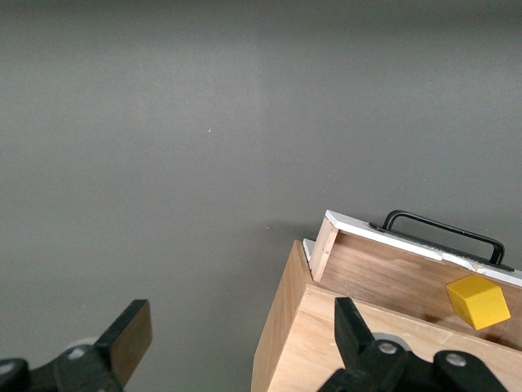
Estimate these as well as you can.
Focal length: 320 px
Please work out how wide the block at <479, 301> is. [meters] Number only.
0.067

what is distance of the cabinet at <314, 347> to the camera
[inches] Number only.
15.5

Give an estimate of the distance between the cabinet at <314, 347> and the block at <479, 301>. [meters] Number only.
0.224

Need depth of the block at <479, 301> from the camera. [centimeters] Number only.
40.8

